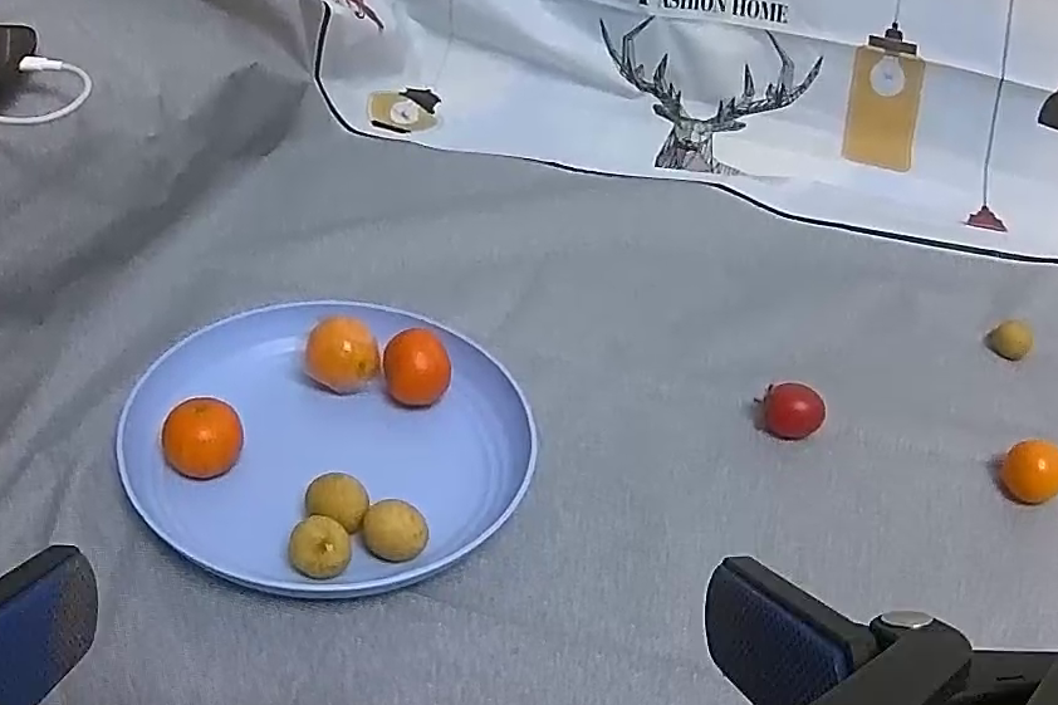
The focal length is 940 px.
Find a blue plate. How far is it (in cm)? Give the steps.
Location: (463, 456)
Opposite edges: (117, 450), (535, 450)
Span in the image = 535 - 117 = 418 px
True span ~ 19.6 cm
Distance = focal length * true span / span in the image = 940 * 19.6 / 418 = 44.1 cm
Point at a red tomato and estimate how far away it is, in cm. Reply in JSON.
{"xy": [790, 410], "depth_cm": 46.3}
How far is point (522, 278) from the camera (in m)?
0.582
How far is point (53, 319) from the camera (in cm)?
49.3
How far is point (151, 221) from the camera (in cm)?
55.1
